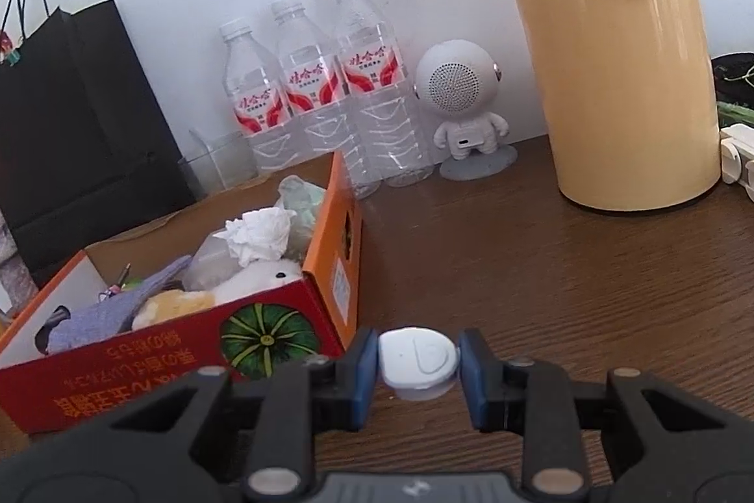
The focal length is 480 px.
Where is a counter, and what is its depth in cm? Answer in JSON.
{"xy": [643, 342], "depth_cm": 22.5}
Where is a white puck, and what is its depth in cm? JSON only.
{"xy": [417, 359], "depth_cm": 12.2}
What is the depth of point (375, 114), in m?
0.478
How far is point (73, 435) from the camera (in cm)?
5.6
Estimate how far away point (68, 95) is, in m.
0.401
